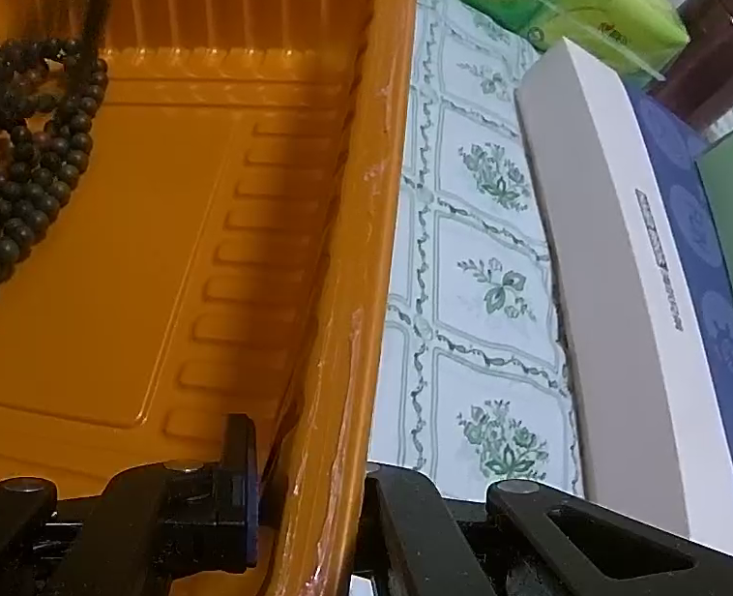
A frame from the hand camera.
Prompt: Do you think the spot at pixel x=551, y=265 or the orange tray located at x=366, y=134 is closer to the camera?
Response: The orange tray located at x=366, y=134

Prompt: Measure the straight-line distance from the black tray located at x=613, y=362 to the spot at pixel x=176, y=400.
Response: No black tray in this image

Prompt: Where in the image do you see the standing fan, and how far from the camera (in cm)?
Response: Can't see any standing fan

